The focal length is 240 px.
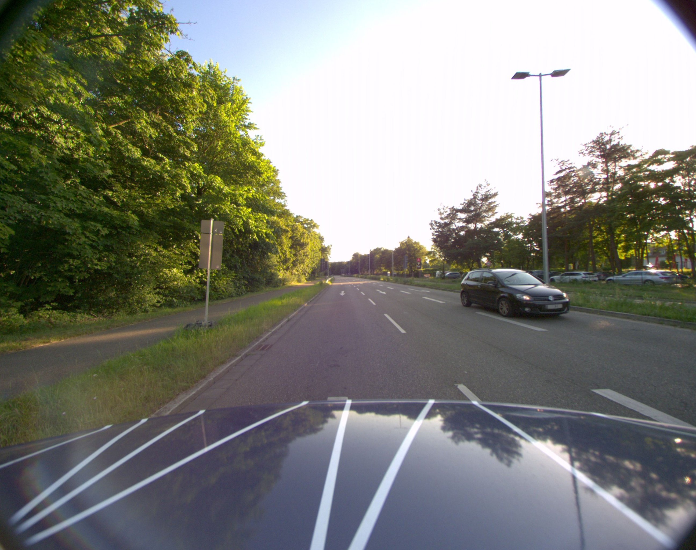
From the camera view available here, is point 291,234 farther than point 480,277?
Yes

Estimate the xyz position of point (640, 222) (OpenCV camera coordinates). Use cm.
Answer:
(3461, -653, 2901)

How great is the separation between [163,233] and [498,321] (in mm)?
12946

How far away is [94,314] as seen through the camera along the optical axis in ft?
27.3

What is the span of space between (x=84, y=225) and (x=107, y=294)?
8.48 ft

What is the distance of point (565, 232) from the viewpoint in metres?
43.0

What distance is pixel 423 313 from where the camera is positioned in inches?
392

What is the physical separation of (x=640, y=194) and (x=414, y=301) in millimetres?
35964

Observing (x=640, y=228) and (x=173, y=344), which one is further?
(x=640, y=228)

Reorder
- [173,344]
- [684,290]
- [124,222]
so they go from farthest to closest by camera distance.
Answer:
[684,290]
[124,222]
[173,344]

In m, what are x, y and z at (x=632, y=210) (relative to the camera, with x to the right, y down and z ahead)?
(33.91, -8.01, 29.24)

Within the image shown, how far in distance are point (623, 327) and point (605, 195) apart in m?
39.9

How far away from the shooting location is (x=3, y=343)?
18.3ft

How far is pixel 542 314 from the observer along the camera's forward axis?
7.30 m

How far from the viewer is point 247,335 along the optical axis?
607 cm

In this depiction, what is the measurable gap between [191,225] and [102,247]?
354cm

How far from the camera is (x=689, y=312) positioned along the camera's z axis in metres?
6.38

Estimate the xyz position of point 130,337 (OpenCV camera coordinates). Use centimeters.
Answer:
(-580, 157, 647)

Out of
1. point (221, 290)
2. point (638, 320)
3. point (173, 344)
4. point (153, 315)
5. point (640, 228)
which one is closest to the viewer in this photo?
point (173, 344)

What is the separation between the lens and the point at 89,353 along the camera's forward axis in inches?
205

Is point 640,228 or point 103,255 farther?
point 640,228

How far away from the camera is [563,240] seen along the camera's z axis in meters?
43.0

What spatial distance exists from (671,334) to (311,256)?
4474 centimetres
